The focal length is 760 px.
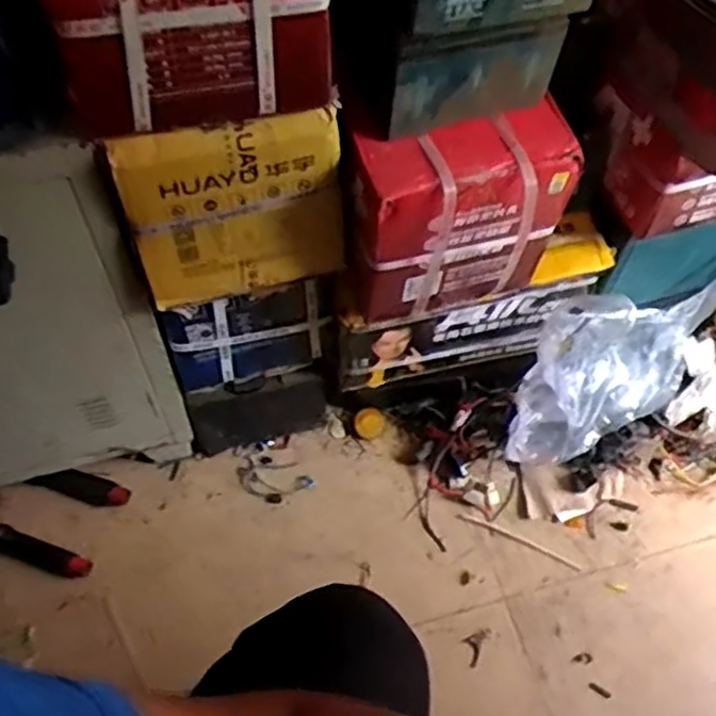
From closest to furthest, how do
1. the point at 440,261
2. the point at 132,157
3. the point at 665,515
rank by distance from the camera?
the point at 132,157
the point at 440,261
the point at 665,515

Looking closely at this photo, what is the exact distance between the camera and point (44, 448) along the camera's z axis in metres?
0.887

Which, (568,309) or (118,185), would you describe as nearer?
(118,185)

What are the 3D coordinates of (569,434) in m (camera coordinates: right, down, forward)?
(0.264, 0.095, 0.947)

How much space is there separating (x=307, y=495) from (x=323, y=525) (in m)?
0.045

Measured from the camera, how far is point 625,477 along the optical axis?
101.7 centimetres

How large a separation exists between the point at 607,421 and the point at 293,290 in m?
0.440

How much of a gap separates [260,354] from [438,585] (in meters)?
0.364

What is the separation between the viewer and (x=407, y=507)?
39.18 inches

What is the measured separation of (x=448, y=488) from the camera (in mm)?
1005

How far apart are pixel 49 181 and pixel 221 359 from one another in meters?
0.315

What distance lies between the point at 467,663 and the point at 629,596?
225 mm

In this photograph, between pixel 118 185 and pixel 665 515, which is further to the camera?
pixel 665 515

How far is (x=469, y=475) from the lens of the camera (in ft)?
3.292

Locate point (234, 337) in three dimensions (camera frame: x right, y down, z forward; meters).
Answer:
(-0.136, -0.023, 0.842)

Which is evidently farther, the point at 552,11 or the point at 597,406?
the point at 597,406

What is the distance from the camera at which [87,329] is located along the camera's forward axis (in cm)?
72.4

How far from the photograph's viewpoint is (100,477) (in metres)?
0.988

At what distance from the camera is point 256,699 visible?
369 mm

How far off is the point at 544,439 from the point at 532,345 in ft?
0.405

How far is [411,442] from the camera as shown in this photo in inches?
40.57

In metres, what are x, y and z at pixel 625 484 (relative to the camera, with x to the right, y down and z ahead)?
(0.358, 0.169, 1.014)

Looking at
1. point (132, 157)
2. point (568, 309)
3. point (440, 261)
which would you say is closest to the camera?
point (132, 157)
